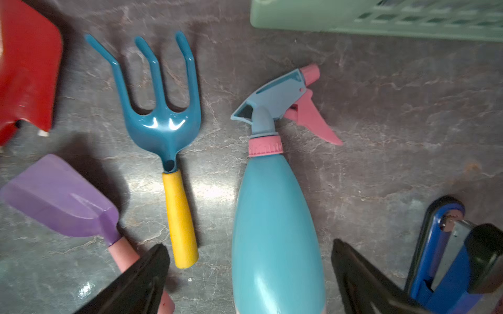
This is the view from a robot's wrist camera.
- horizontal and vertical TCP correction for the light-blue spray bottle: right: 0.022 m / down: 0.049 m
- measured depth of the light-blue spray bottle: 0.131 m
